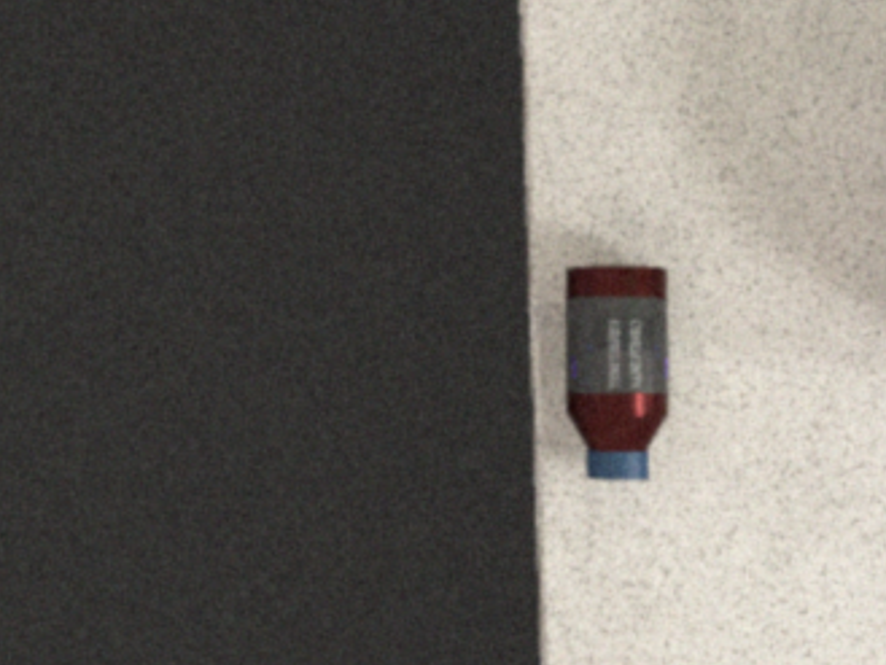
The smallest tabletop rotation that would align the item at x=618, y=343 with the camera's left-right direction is 89 deg.
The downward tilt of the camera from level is 88 deg.
